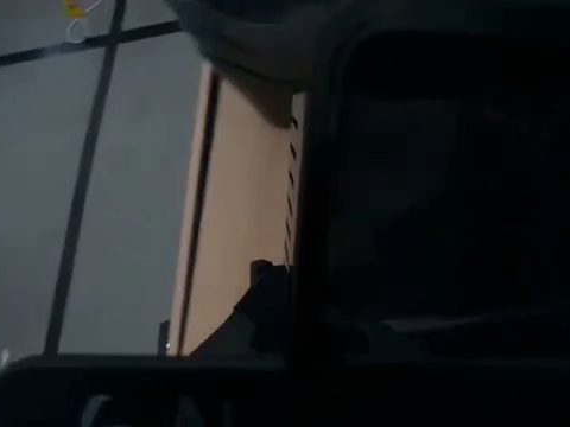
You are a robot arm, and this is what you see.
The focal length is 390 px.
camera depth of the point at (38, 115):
6 feet
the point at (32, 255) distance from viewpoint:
5 feet
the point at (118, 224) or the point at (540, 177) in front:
The point at (540, 177)
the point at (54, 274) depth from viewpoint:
5 feet
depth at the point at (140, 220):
5 feet
